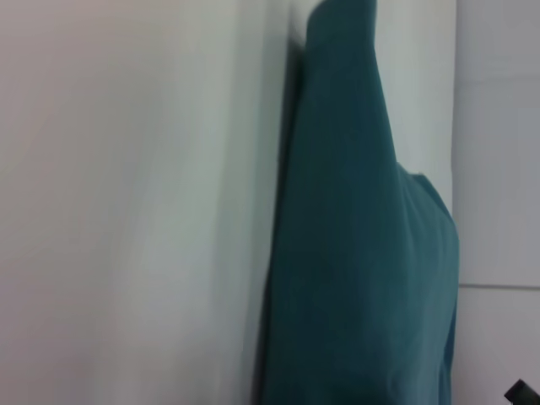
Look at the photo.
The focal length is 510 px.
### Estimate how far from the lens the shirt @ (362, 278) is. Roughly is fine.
183mm

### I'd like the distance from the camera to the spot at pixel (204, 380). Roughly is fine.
159mm

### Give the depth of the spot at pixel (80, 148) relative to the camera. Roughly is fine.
116mm

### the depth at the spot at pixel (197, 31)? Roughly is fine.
161mm

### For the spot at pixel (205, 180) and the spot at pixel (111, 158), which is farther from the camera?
the spot at pixel (205, 180)

